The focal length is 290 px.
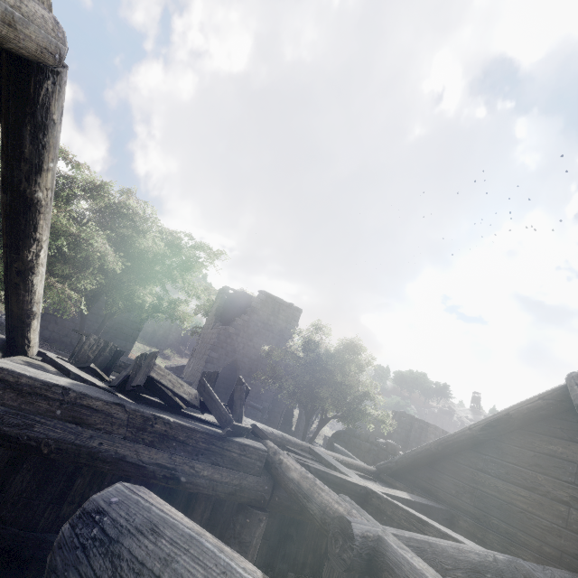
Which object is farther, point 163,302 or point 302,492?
point 163,302

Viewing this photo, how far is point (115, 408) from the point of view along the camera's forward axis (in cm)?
397

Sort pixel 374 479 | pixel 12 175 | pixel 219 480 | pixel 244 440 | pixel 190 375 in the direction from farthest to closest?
pixel 190 375, pixel 374 479, pixel 244 440, pixel 219 480, pixel 12 175

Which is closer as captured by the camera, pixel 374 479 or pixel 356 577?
pixel 356 577

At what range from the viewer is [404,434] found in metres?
23.2

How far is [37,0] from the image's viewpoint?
2.27m

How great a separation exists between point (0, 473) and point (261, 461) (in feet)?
16.0

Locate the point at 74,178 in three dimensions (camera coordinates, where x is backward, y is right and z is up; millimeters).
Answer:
(-8023, -5955, 3071)

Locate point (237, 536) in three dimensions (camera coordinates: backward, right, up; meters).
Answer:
(-4.48, -0.79, -3.84)

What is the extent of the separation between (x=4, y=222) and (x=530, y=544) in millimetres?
9494

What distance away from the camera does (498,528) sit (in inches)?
221

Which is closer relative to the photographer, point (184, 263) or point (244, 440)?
point (244, 440)

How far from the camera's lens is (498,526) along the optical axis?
5.63 metres

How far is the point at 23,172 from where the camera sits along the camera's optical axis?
3016 mm

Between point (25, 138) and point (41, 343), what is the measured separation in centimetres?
1601

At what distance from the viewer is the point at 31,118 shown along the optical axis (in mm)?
2699

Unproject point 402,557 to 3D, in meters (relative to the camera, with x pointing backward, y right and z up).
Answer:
(-2.65, 1.04, -2.46)

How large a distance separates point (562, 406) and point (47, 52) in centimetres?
892

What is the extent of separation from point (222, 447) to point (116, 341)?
1650 centimetres

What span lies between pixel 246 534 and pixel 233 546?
10.0 inches

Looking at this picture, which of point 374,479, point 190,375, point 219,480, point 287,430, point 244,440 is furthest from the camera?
point 287,430

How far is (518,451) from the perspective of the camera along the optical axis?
5.92 metres

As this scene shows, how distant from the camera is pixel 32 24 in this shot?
81.3 inches
